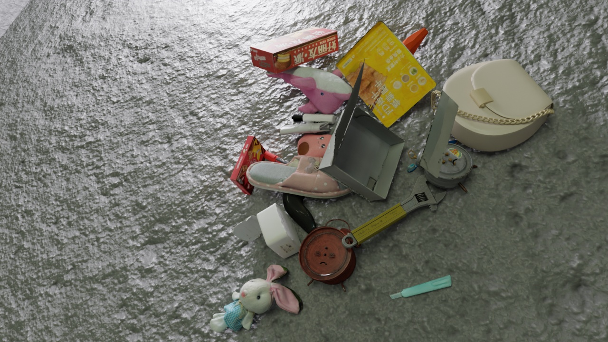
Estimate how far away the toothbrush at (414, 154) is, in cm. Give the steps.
Opposite edges: (406, 168), (461, 155)
Real span parallel to the image plane ≈ 13.0 cm
Apparent span = √((461 − 406)² + (168 − 155)²) = 57 px
Focal length ≈ 440 px
Depth = focal length × real span ÷ apparent span = 440 × 13.0 ÷ 57 = 100.4 cm
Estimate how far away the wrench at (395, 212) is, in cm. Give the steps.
Opposite edges: (343, 245), (426, 180)
Real span parallel to the image plane ≈ 22.9 cm
Apparent span = √((426 − 343)² + (245 − 180)²) = 105 px
Depth = focal length × real span ÷ apparent span = 440 × 22.9 ÷ 105 = 96.0 cm
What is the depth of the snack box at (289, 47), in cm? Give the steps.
Opposite edges: (252, 64), (338, 36)
Real span parallel to the image plane ≈ 25.5 cm
Apparent span = √((338 − 252)² + (64 − 36)²) = 90 px
Depth = focal length × real span ÷ apparent span = 440 × 25.5 ÷ 90 = 124.7 cm
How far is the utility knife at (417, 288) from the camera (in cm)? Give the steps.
Opposite edges: (391, 298), (451, 280)
Real span parallel to the image plane ≈ 12.7 cm
Apparent span = √((451 − 391)² + (298 − 280)²) = 63 px
Depth = focal length × real span ÷ apparent span = 440 × 12.7 ÷ 63 = 88.7 cm
